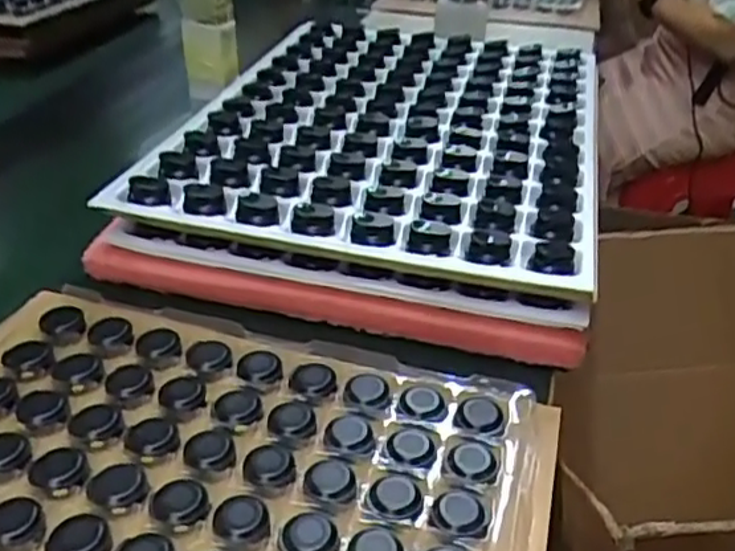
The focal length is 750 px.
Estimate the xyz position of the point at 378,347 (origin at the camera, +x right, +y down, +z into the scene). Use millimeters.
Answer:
(7, 49, 511)

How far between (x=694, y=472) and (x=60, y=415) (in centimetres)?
83.4

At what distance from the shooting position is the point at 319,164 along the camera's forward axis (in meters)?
0.62

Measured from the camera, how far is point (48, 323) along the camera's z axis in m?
0.52

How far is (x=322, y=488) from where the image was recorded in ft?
1.35

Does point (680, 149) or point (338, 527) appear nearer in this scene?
point (338, 527)

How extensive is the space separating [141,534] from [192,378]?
0.12 metres

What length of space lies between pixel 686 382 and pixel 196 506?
2.426 feet

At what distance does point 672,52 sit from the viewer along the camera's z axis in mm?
1264

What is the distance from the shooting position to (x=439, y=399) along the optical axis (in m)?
0.47

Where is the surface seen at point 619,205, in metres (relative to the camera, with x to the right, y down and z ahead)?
(0.464, -0.128, 1.392)

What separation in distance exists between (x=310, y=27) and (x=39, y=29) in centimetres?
40.6

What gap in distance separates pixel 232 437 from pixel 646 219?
1.15m

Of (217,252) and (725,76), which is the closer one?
(217,252)

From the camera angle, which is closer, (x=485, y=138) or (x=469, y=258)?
(x=469, y=258)

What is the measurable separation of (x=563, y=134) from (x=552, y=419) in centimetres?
28.6

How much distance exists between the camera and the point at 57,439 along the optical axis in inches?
17.25

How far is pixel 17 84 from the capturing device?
42.28 inches

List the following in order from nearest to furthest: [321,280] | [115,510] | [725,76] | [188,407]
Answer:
1. [115,510]
2. [188,407]
3. [321,280]
4. [725,76]

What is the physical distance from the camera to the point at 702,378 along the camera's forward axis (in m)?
0.95

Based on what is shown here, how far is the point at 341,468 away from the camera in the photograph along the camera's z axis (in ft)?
1.40

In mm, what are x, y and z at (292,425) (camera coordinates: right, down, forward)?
(-45, 89, 448)

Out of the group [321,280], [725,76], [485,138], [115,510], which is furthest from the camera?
[725,76]
